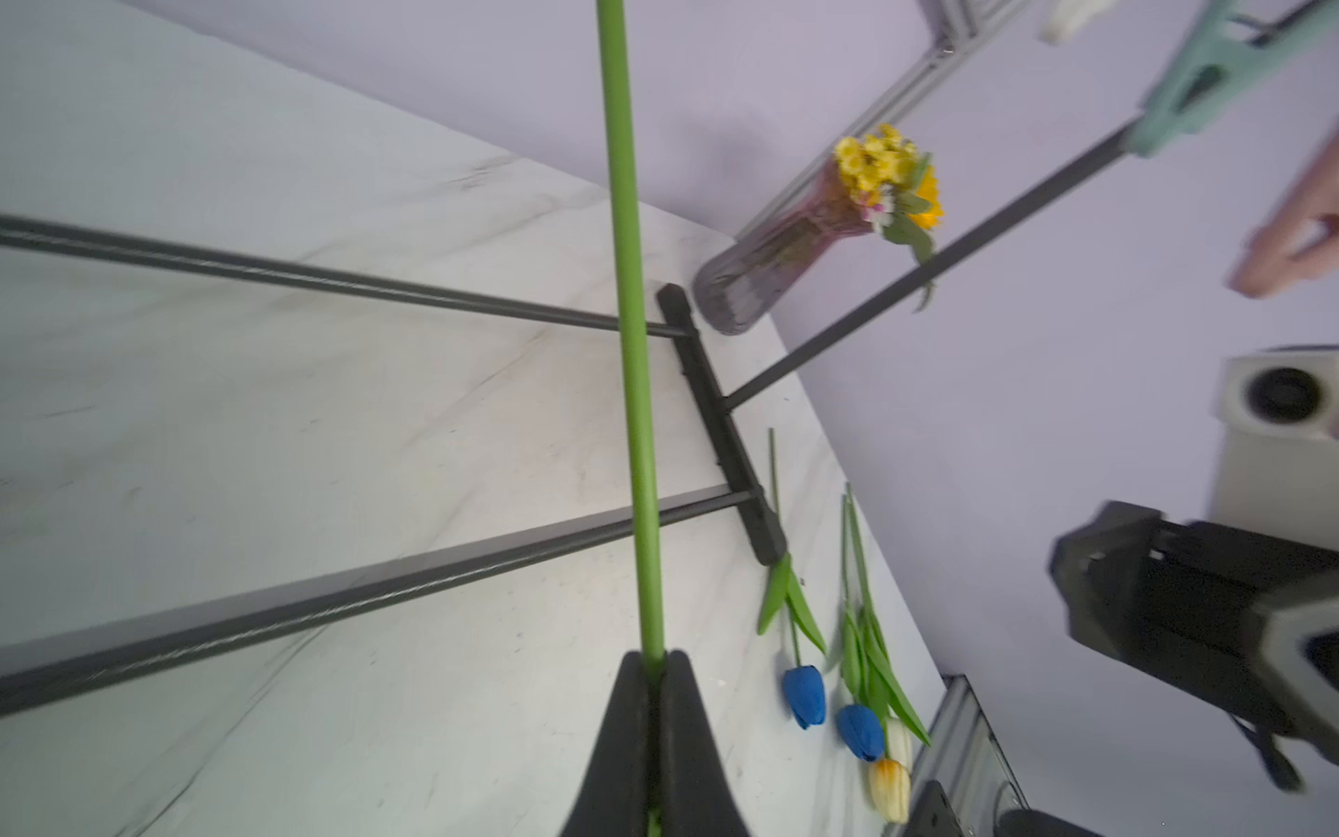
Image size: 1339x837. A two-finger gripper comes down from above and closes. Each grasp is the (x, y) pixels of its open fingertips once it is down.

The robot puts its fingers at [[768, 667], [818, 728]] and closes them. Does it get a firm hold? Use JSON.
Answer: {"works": true}

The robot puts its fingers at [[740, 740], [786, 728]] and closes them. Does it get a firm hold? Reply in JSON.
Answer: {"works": false, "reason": "misses"}

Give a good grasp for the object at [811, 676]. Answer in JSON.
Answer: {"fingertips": [[789, 649], [799, 750]]}

